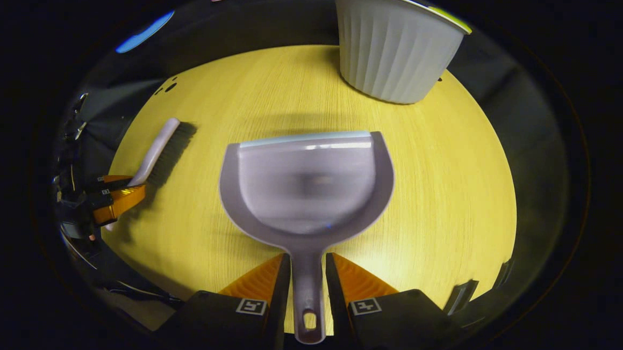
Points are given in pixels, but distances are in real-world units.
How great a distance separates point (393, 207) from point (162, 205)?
34.5cm

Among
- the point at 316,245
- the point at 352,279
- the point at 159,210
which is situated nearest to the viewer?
the point at 352,279

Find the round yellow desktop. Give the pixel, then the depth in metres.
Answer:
(444,174), 0.199 metres

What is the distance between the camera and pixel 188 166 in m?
0.22

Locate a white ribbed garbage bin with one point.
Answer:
(393, 45)

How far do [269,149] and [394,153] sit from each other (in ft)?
0.53

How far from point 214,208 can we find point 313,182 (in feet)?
0.45

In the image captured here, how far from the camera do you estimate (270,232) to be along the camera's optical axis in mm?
157

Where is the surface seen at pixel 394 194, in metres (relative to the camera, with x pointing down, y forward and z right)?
(0.026, 0.194, 0.104)

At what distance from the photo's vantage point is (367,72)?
0.20 meters

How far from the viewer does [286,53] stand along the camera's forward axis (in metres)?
0.34

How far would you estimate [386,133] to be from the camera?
0.23m

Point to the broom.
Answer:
[158,147]

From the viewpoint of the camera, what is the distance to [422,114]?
24.1cm

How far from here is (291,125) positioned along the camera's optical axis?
23.9 centimetres

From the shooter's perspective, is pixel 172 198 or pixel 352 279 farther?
pixel 172 198

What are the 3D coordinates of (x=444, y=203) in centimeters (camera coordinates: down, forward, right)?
(4.1, 18.4, 18.7)

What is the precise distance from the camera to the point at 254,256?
17.3cm

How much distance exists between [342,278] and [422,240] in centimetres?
14.1

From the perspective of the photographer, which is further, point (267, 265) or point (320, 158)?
point (320, 158)

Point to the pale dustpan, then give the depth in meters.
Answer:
(305,184), 0.179 meters
